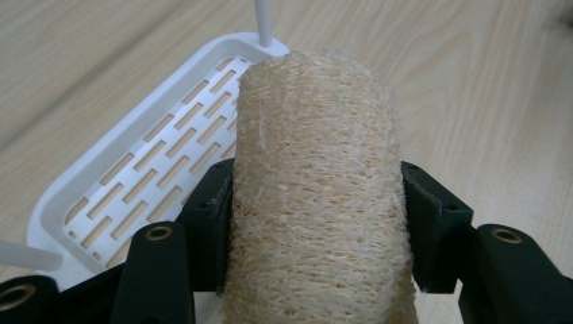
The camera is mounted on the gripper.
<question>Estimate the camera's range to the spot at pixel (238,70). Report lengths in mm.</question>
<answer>188</answer>
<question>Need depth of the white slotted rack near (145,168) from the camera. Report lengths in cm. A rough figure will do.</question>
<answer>16</answer>
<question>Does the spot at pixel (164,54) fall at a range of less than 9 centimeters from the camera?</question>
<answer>no</answer>
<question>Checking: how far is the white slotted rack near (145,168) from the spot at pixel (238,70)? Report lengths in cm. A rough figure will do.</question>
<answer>8</answer>
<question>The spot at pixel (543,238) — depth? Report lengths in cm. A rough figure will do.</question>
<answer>14</answer>
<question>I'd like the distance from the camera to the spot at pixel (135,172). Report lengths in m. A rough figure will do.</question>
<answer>0.16</answer>
